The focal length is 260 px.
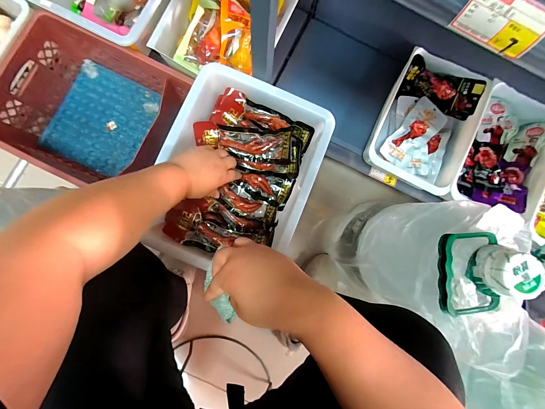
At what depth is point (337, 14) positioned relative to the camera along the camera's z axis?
0.694 metres

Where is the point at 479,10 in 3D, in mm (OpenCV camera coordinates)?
(182, -171, 229)

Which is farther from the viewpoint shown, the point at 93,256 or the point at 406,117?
the point at 406,117

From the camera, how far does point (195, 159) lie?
0.434 meters

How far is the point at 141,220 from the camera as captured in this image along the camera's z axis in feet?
1.004

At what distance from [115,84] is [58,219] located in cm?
71.4

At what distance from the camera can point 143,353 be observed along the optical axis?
1.104ft

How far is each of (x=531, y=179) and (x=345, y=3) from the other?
0.666m

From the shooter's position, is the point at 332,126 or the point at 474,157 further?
the point at 474,157

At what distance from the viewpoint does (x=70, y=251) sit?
0.214 metres

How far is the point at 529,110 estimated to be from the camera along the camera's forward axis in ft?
2.280

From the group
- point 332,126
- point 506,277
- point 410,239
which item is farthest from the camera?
point 332,126

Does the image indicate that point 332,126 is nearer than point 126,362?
No

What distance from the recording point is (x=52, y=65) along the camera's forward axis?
27.77 inches

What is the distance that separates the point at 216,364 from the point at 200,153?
638 mm

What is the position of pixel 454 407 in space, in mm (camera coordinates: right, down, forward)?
(163, 182, 233)

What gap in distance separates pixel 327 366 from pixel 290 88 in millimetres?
661

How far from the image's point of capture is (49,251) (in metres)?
0.200

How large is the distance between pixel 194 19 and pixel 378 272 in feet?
2.105

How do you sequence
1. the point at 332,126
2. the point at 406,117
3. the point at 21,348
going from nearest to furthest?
the point at 21,348, the point at 332,126, the point at 406,117

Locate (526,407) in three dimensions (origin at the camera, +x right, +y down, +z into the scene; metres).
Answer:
(0.369, 0.294, 0.378)

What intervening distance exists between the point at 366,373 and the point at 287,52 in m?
0.732

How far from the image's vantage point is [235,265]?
0.262 m
